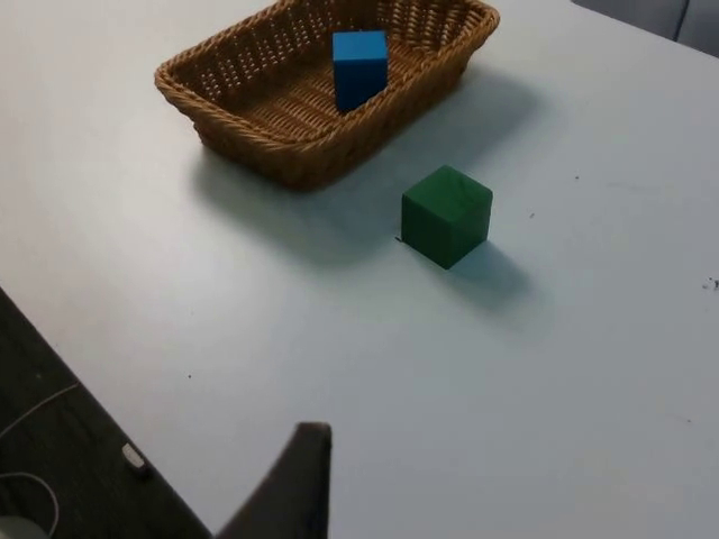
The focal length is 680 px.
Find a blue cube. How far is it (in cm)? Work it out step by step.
Location: (360, 66)
Opposite edges: (334, 72), (387, 69)
Size in pixels = sqrt((387 - 334)^2 + (72 - 69)^2) = 53 px
Physical size: about 4.8 cm
Distance from the camera = focal length * physical size / size in pixels = 680 * 4.8 / 53 = 61.6 cm
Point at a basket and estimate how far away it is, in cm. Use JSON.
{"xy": [242, 135], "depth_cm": 54.8}
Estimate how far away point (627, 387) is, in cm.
45.6
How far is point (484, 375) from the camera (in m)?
0.47
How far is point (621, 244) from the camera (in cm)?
54.4
